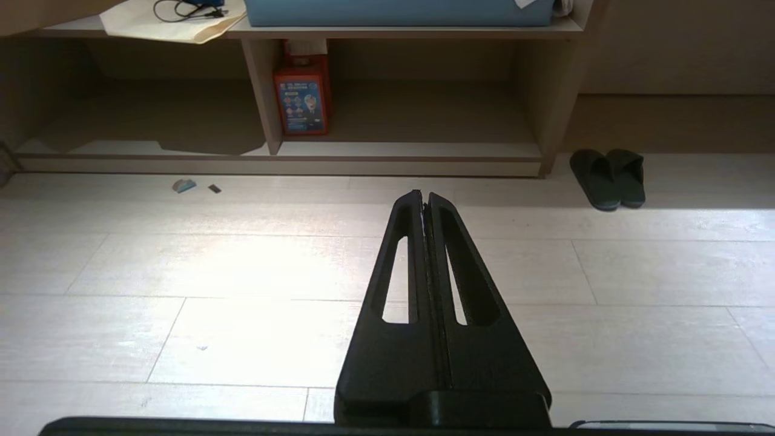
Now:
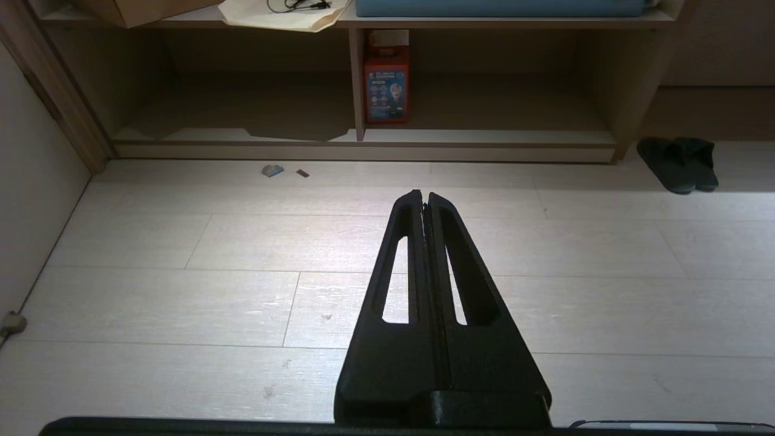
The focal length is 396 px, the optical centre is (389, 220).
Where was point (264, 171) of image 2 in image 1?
[175, 186]
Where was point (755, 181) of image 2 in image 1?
[684, 197]
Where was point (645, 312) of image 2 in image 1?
[543, 343]
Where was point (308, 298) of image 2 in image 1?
[187, 327]
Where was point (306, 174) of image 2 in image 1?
[218, 190]
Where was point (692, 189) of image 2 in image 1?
[618, 205]
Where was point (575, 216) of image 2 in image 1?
[490, 235]
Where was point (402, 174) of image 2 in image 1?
[318, 190]
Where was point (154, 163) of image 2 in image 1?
[61, 177]
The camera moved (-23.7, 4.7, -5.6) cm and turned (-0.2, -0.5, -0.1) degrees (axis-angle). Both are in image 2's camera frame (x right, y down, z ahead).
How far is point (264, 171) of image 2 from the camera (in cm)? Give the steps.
In image 1: (175, 186)
Lens distortion: small
With the camera's turn undone = (175, 186) rotated by (0.2, 0.5, 0.1) degrees = (179, 184)
Parallax in x = 179 - 264 = -85 px
Pixels from centre = 179 - 389 = -210 px
Depth = (focal length × move right - pixels from centre × move ahead) / parallax = (396 × (-23.7) - (-210) × (-5.6)) / (-85) = (-9385.2 - 1176) / (-85) = -10561.2 / (-85) = 124.2 cm
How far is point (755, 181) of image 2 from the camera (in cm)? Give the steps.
In image 1: (684, 197)
Lens distortion: small
With the camera's turn undone = (684, 197) rotated by (0.2, 0.5, 0.1) degrees = (690, 196)
Parallax in x = 690 - 755 = -65 px
Pixels from centre = 690 - 389 = 301 px
Depth = (focal length × move right - pixels from centre × move ahead) / parallax = (396 × (-23.7) - 301 × (-5.6)) / (-65) = (-9385.2 - (-1685.6)) / (-65) = -7699.6 / (-65) = 118.5 cm
